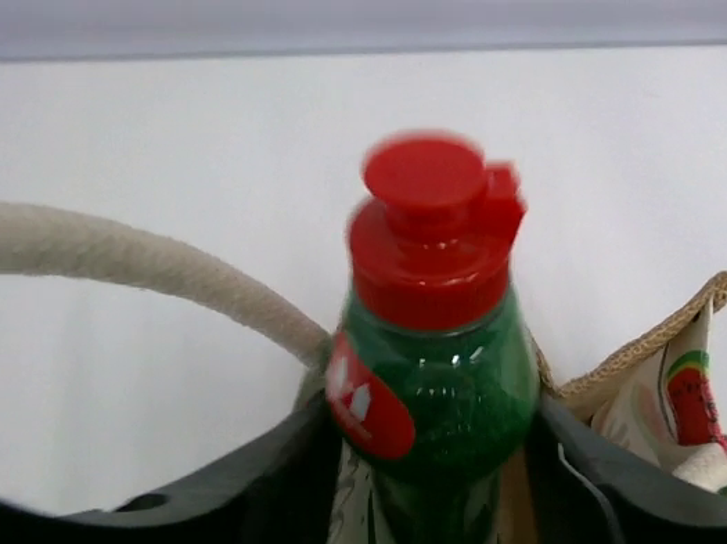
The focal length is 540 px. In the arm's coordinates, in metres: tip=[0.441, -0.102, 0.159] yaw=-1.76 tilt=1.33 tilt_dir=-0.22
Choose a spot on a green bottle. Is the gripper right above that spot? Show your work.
Green bottle: pixel (439, 402)
Spot straight below the gripper: (436, 407)
Offset right in the picture: about -0.004 m
Offset up in the picture: about -0.013 m
Picture right, in the arm's axes = (cos(yaw), sin(yaw)) = (cos(-1.76), sin(-1.76)) = (-0.188, -0.982)
Picture up, in the arm's axes = (-sin(yaw), cos(yaw)) = (0.982, -0.188)
Move = offset right * picture right + offset up * picture up = -0.004 * (-0.188, -0.982) + (-0.013) * (0.982, -0.188) = (-0.012, 0.006) m
Goal = tip + move = (0.441, -0.102) + (-0.012, 0.006) = (0.429, -0.096) m
Length of the move = sqrt((-0.012)^2 + 0.006^2) = 0.013 m
Lined up (within 0.02 m)? 0.013 < 0.02, so yes
